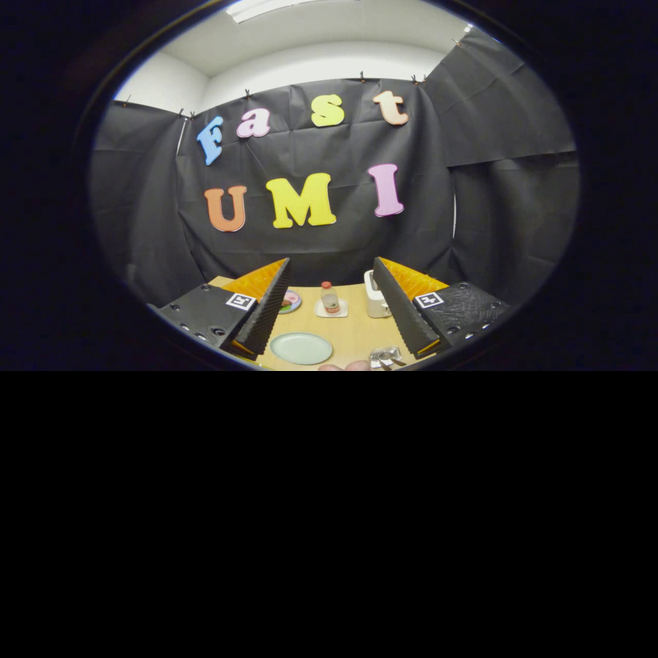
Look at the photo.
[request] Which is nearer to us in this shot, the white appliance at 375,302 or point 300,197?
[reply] The white appliance at 375,302.
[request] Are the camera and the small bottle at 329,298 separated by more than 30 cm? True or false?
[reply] True.
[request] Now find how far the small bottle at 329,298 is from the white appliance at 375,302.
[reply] 15.6 cm.
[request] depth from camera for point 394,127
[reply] 85.3 cm.
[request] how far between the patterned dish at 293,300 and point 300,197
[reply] 60.1 cm.
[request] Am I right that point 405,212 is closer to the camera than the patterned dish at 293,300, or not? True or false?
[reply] False.
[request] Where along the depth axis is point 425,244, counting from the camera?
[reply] 77.8 cm.
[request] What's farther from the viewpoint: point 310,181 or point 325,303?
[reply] Point 310,181.
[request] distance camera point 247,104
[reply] 86.4 cm.
